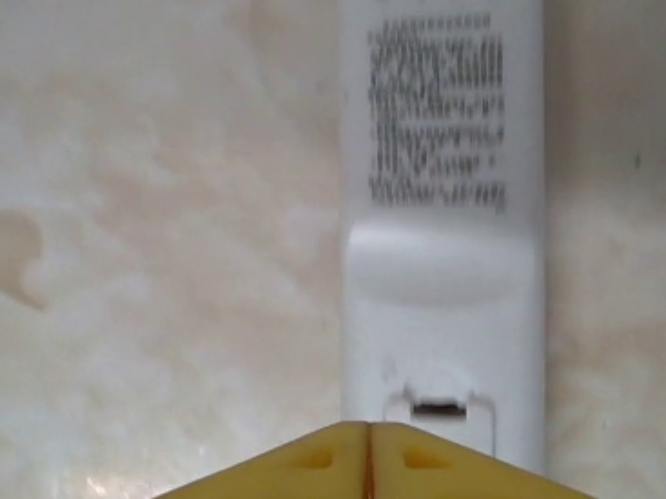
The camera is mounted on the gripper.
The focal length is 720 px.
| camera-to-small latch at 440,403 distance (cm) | 16.7 |
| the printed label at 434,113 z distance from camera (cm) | 16.1 |
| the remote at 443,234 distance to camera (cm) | 16.3 |
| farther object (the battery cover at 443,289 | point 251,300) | point 251,300 |
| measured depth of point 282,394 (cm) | 19.5 |
